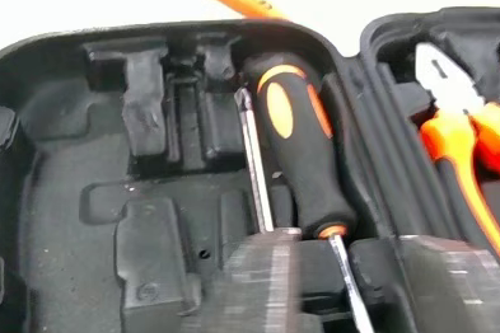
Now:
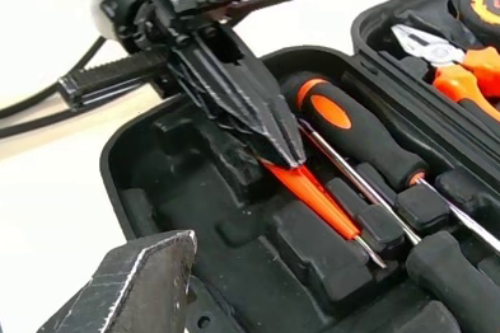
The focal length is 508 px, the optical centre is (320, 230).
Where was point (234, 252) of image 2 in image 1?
[82, 228]
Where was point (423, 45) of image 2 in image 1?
[440, 77]
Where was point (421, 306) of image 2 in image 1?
out of view
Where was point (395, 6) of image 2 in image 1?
[433, 22]
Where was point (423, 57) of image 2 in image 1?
[430, 91]
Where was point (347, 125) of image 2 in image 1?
[287, 133]
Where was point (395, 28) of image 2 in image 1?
[420, 46]
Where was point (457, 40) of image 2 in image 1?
[486, 87]
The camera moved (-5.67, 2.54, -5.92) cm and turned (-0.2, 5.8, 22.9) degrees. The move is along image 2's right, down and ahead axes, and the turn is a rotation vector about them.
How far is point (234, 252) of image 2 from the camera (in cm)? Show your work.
In image 1: (82, 228)
Lens distortion: small
Corrected for the turn = (82, 228) rotated by (0.2, -5.8, -22.9) degrees = (36, 334)
Disparity in x = 36 - 234 = -198 px
Pixels from centre = 36 - 320 = -284 px
Depth = (focal length * move right - pixels from centre * move ahead) / disparity = (508 * (-5.67) - (-284) * (-5.92)) / (-198) = (-2880.36 - 1681.28) / (-198) = -4561.64 / (-198) = 23.0 cm
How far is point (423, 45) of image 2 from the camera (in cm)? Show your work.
In image 1: (440, 77)
Lens distortion: small
Corrected for the turn = (440, 77) rotated by (0.2, -5.8, -22.9) degrees = (320, 53)
Disparity in x = 320 - 423 = -103 px
Pixels from centre = 320 - 320 = 0 px
Depth = (focal length * move right - pixels from centre * move ahead) / disparity = (508 * (-5.67) - 0 * (-5.92)) / (-103) = (-2880.36 - 0) / (-103) = -2880.36 / (-103) = 28.0 cm
